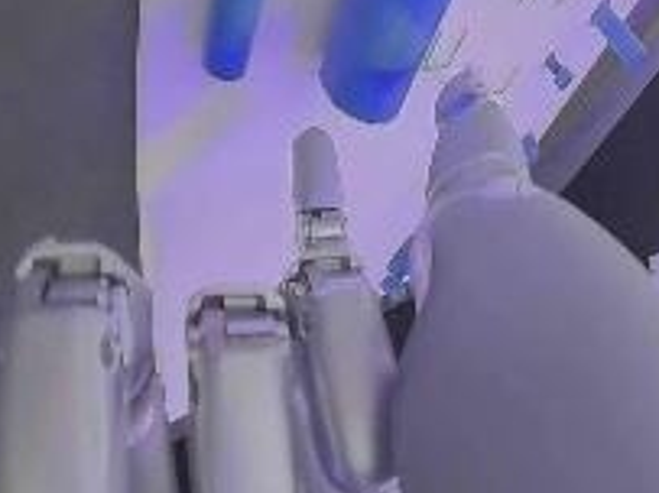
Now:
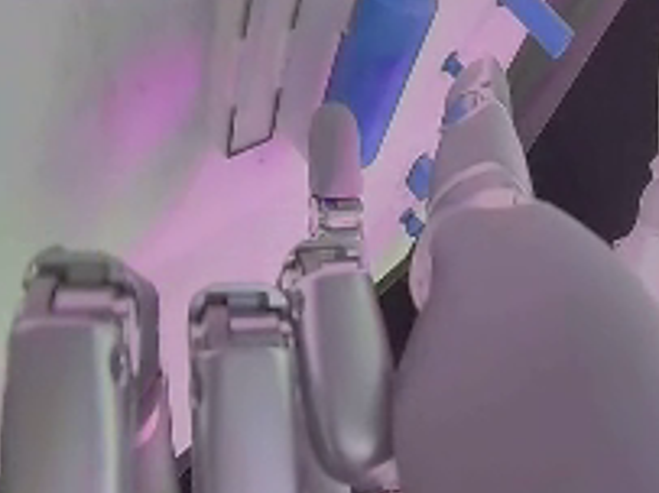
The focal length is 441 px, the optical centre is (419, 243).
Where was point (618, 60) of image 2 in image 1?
out of view
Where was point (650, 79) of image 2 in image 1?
out of view
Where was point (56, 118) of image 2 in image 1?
out of view
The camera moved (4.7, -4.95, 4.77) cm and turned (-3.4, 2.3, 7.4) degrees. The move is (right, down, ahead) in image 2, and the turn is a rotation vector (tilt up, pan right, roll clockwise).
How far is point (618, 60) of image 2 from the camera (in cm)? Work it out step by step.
Same point in image 1: out of view, so can't triangulate
Depth by eye ≈ 67.0 cm
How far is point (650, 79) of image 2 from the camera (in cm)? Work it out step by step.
Same point in image 1: out of view, so can't triangulate
Depth by eye ≈ 65.3 cm
